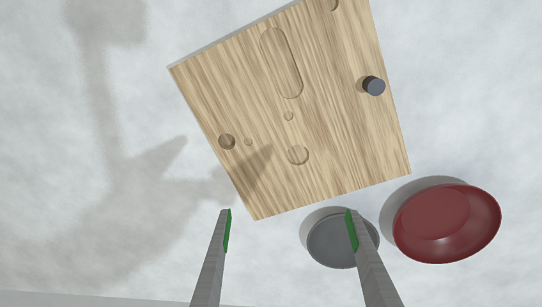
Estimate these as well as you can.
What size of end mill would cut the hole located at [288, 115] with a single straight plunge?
About 1.0 centimetres

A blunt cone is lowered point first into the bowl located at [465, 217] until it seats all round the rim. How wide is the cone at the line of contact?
About 11.2 centimetres

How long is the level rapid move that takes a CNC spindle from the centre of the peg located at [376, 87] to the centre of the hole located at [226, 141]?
About 15.1 centimetres

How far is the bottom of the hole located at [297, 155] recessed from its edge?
About 0.6 centimetres

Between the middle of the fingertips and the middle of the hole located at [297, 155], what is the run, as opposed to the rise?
About 2.5 centimetres

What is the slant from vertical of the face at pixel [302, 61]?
About 90°

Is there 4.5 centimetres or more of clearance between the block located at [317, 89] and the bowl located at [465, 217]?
No

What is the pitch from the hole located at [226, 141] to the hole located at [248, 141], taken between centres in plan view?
About 2.3 centimetres

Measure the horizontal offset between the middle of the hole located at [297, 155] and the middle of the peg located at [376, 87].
About 9.7 centimetres

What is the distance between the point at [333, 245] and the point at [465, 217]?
About 16.4 centimetres

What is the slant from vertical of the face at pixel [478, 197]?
About 46°

